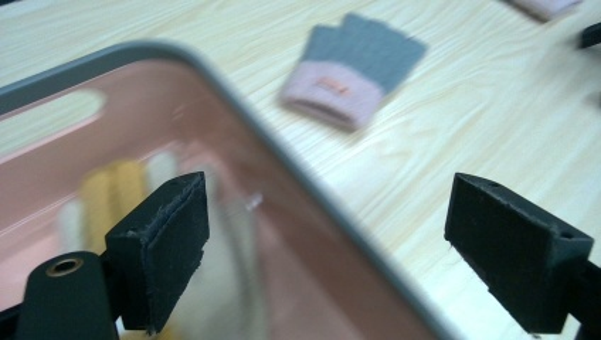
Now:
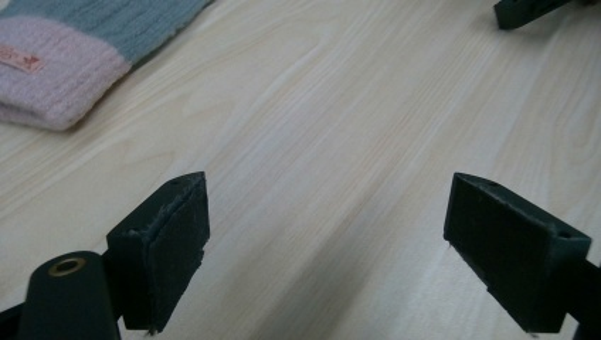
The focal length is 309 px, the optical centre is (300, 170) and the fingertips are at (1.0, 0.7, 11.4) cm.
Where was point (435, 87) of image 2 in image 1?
[560, 141]
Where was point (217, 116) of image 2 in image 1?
[429, 137]
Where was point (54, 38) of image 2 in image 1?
[351, 78]
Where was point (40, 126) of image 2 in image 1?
[342, 125]
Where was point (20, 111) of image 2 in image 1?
[335, 116]
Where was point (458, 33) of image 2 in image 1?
[575, 106]
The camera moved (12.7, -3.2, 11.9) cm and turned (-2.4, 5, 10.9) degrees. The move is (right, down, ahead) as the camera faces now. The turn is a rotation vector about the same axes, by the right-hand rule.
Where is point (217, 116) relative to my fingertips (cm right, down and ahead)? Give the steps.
In image 1: (429, 137)
Lens distortion: small
Without the rotation = (429, 137) rotated by (2.4, -5, -10.9) degrees = (390, 104)
Parallax in x = 390 - 217 = 173 px
Pixels from centre = 390 - 300 = 90 px
Depth = (focal length * move right - pixels from centre * move ahead) / parallax = (309 * 12.7 - 90 * 11.9) / 173 = (3924.3 - 1071) / 173 = 2853.3 / 173 = 16.5 cm
Right of the camera = (x - centre x) * depth / focal length = (217 - 300) * 16.5 / 309 = -4.4 cm
Down from the camera = (y - centre y) * depth / focal length = (116 - 170) * 16.5 / 309 = -2.9 cm
Offset = (right, down, depth) - fingertips = (-4.4, -2.9, 16.5) - (1.0, 0.7, 11.4) = (-5.4, -3.6, 5.1) cm
Is that point where the fingertips would close? no
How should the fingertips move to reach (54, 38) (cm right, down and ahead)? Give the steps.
In image 1: (351, 78)
Lens distortion: small
Without the rotation = (351, 78) rotated by (2.4, -5, -10.9) degrees = (305, 59)
Parallax in x = 305 - 54 = 251 px
Pixels from centre = 305 - 300 = 5 px
Depth = (focal length * move right - pixels from centre * move ahead) / parallax = (309 * 12.7 - 5 * 11.9) / 251 = (3924.3 - 59.5) / 251 = 3864.8 / 251 = 15.4 cm
Right of the camera = (x - centre x) * depth / focal length = (54 - 300) * 15.4 / 309 = -12.3 cm
Down from the camera = (y - centre y) * depth / focal length = (38 - 170) * 15.4 / 309 = -6.6 cm
Offset = (right, down, depth) - fingertips = (-12.3, -6.6, 15.4) - (1.0, 0.7, 11.4) = (-13.3, -7.3, 4.0) cm
Is that point where the fingertips would close? no
